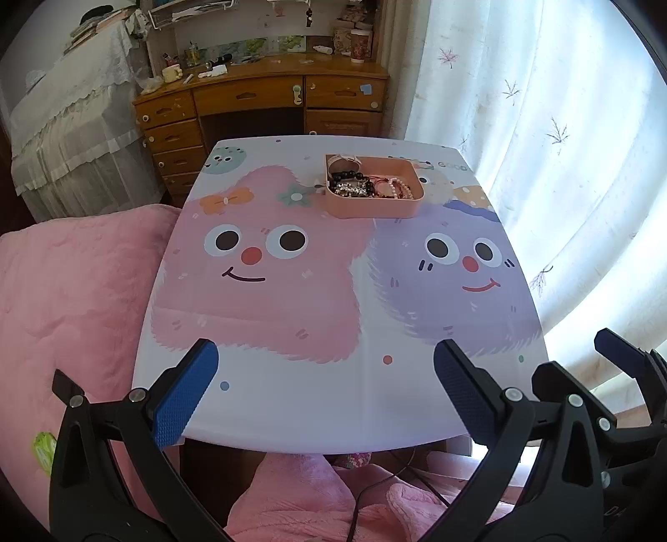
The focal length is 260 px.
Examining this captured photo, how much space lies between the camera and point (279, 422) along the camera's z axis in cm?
26.7

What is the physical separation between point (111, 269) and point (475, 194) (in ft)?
3.136

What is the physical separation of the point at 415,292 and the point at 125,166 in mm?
1463

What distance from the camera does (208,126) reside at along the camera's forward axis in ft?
3.399

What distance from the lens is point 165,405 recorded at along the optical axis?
0.208 ft

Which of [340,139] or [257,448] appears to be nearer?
[257,448]

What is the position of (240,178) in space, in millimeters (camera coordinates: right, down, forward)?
(-186, -179, 508)

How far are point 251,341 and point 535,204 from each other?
1.810 feet

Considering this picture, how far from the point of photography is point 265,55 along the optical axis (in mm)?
1054

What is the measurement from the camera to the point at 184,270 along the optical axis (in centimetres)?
38.0

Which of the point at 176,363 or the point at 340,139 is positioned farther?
the point at 340,139

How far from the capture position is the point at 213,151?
576 millimetres

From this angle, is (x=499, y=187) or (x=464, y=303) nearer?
(x=464, y=303)

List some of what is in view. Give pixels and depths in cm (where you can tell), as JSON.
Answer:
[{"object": "black bead bracelet", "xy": [348, 176]}, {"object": "pink tray", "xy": [371, 208], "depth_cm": 42.9}, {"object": "lace-covered bed", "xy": [70, 125]}, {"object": "pink quilt", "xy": [70, 292]}, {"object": "cartoon-print table", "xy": [333, 408], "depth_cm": 27.9}, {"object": "black cable", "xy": [374, 483]}]

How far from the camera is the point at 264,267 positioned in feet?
1.274

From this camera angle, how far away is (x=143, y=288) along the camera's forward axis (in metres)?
0.534

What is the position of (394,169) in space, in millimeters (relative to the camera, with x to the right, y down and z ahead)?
(145, -196, 508)

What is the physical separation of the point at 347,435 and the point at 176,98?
1319 mm
